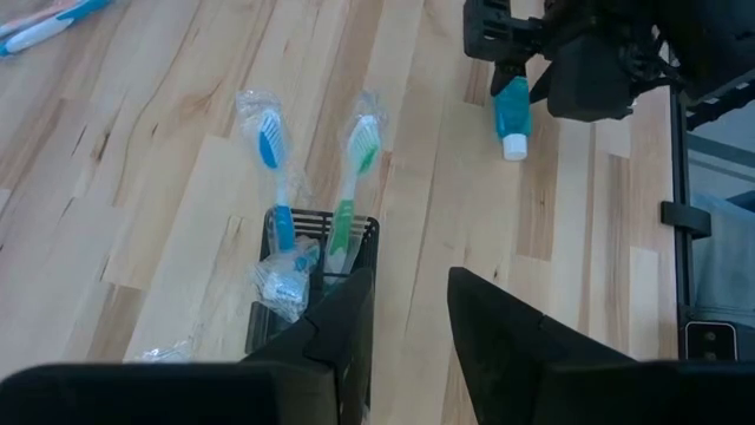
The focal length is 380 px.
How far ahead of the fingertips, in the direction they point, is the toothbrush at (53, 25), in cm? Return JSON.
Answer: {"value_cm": 29.4}
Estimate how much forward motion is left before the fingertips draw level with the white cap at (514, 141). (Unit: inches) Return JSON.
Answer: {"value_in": 10.7}
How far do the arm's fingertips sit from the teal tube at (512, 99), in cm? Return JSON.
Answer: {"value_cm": 31.5}
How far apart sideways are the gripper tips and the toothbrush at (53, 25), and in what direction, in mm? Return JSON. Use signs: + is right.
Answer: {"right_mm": -315}
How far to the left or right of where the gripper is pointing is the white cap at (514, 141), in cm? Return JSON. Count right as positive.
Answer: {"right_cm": 11.8}
